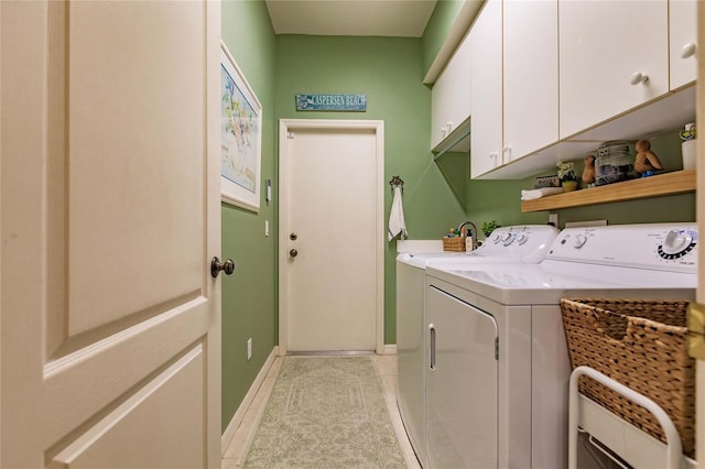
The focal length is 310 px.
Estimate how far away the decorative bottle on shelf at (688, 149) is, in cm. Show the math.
Opposite edges: (688, 123), (688, 169)
True size ≈ 13.8 cm
Apparent size = 169 − 123 = 46 px
Depth = focal length × true size / apparent size = 310 × 13.8 / 46 = 93.0 cm
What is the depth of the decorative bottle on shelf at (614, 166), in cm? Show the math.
Opposite edges: (613, 141), (613, 182)
True size ≈ 16.1 cm
Apparent size = 182 − 141 = 41 px
Depth = focal length × true size / apparent size = 310 × 16.1 / 41 = 121.7 cm
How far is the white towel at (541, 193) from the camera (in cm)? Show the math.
Opposite edges: (521, 195), (562, 191)
True size ≈ 21.1 cm
Apparent size = √((562 − 521)² + (195 − 191)²) = 41 px
Depth = focal length × true size / apparent size = 310 × 21.1 / 41 = 159.5 cm
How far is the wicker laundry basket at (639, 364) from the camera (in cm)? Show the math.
Opposite edges: (686, 302), (687, 456)
True size ≈ 29.5 cm
Apparent size = √((687 − 686)² + (456 − 302)²) = 154 px
Depth = focal length × true size / apparent size = 310 × 29.5 / 154 = 59.4 cm
